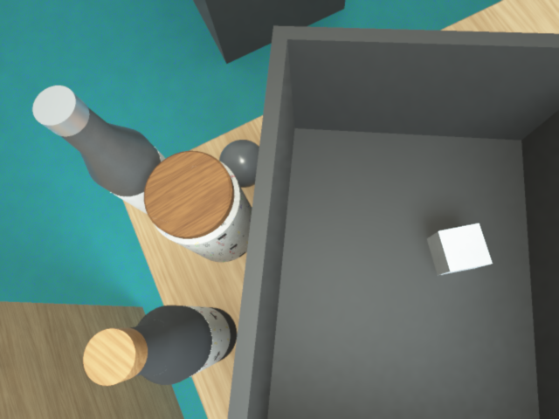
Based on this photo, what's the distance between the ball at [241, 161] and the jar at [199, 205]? Around 12.1 centimeters
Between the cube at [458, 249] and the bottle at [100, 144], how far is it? Around 34.9 centimeters
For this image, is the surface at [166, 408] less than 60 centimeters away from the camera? No
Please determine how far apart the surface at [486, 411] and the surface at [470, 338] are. Around 7.1 centimeters
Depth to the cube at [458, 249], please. Around 40.0 centimeters
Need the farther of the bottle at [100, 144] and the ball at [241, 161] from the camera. The ball
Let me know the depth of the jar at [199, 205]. Around 32.5 centimeters
